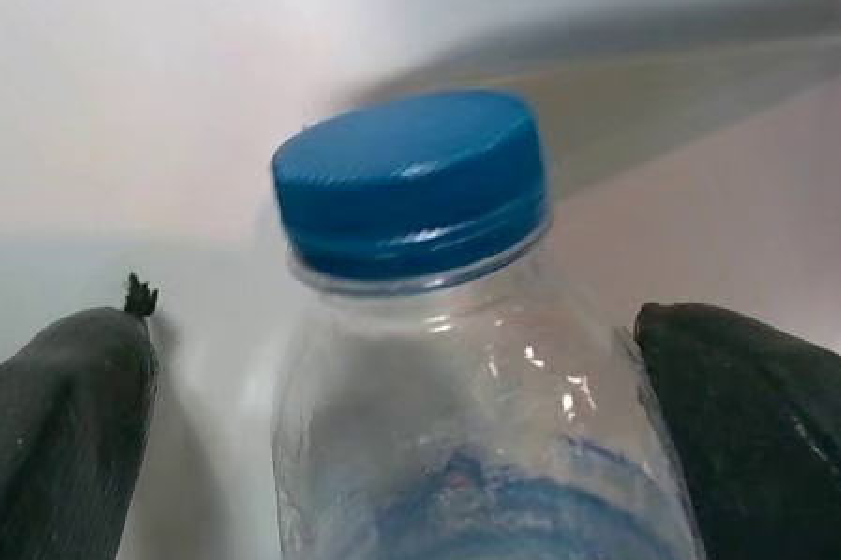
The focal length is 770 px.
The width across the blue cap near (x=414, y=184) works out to 2.9 centimetres.
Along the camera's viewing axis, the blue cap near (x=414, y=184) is 7.0 centimetres out.
